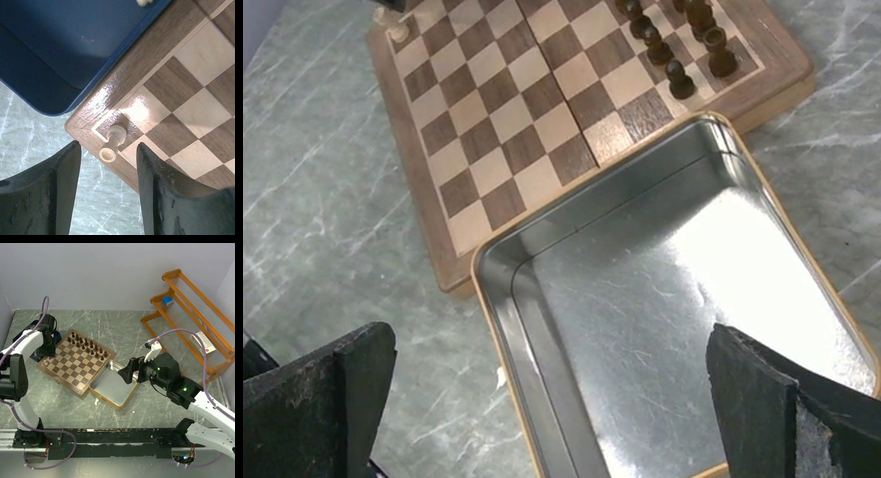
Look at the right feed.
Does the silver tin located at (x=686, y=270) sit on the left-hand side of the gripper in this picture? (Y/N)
N.
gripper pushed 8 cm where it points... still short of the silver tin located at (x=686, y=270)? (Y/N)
Y.
